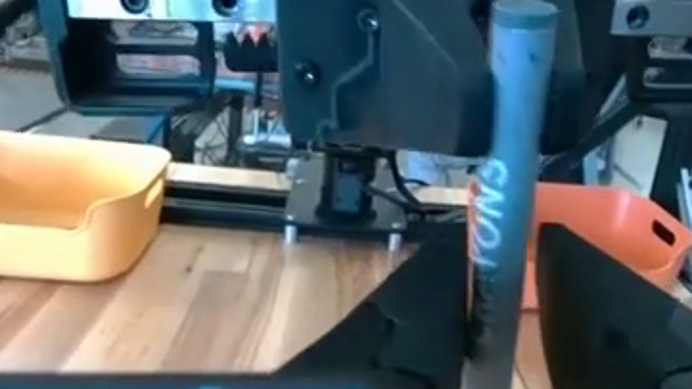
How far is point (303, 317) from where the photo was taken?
521 mm

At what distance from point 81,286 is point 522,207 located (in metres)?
0.51

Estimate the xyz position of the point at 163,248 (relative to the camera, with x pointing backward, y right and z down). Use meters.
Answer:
(-0.618, -0.165, 0.048)

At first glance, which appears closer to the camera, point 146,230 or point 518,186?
point 518,186

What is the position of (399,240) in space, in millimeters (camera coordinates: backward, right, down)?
(-652, 58, 47)

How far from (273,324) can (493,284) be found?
1.394 ft

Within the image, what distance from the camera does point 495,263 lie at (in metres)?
0.10

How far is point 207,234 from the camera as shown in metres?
0.65

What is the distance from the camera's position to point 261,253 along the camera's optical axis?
2.044 feet

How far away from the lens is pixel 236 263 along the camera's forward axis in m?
0.60

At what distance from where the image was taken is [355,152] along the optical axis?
0.65 metres

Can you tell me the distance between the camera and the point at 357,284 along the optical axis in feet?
1.90

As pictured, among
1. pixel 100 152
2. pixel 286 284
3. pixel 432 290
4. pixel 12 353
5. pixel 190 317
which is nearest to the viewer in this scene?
pixel 432 290

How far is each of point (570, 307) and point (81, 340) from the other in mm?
458

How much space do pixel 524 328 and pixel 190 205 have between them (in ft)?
1.18

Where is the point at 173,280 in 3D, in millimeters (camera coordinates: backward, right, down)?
(-562, -141, 71)

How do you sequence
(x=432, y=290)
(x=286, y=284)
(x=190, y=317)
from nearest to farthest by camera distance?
(x=432, y=290), (x=190, y=317), (x=286, y=284)

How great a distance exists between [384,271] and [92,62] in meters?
0.46

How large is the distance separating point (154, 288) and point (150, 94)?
0.41 m

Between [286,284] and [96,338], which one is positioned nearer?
[96,338]

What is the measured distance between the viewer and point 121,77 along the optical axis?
16.9cm

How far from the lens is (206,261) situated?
599 mm

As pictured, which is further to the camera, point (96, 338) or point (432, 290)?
point (96, 338)
